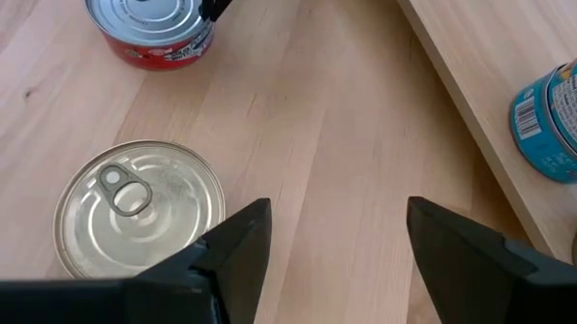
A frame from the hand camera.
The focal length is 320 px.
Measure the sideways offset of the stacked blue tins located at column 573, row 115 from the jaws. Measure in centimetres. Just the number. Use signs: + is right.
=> +15.5
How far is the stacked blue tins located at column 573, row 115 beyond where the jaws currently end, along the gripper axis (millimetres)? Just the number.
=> 95
